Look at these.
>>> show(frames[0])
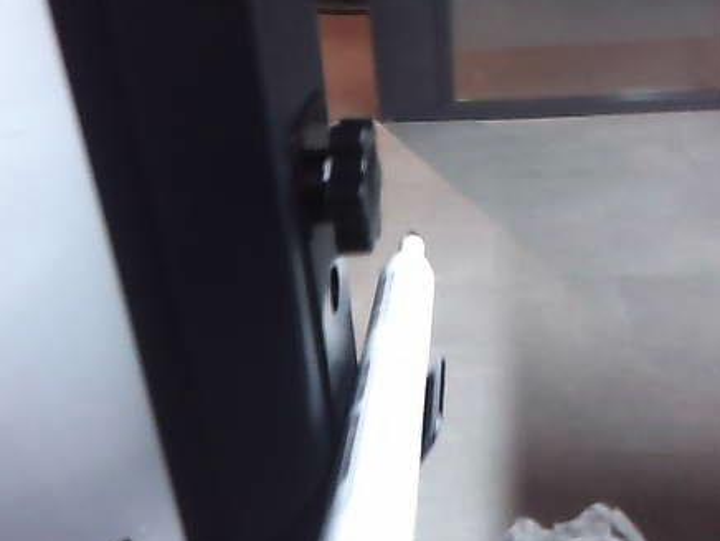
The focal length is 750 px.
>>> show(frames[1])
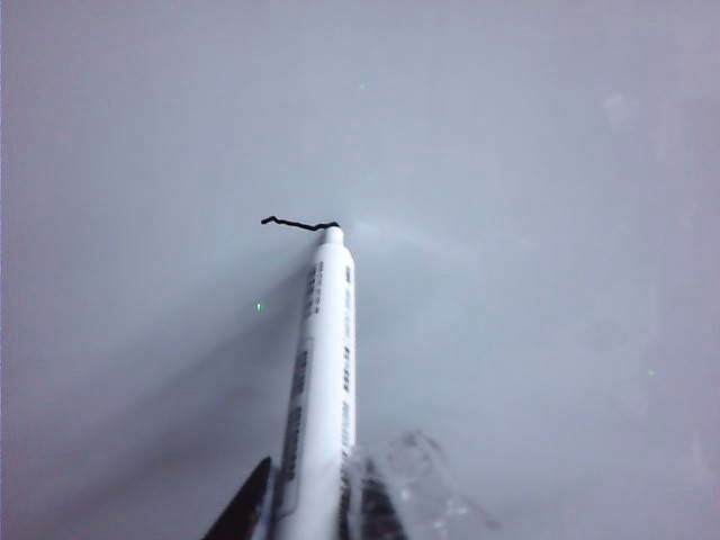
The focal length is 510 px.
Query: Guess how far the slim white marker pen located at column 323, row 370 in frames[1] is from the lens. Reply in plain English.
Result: Relative to the camera, the slim white marker pen located at column 323, row 370 in frames[1] sits at a depth of 117 millimeters.
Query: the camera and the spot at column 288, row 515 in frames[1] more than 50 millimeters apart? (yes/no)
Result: Yes.
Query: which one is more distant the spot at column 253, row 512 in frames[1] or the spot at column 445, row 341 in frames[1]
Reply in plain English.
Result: Measured from the camera, the farther of the spot at column 253, row 512 in frames[1] and the spot at column 445, row 341 in frames[1] is the spot at column 445, row 341 in frames[1].
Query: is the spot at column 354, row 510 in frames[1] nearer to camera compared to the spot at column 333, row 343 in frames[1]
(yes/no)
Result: Yes.
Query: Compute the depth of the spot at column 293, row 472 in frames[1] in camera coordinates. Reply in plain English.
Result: The spot at column 293, row 472 in frames[1] sits 93 millimeters from the camera.
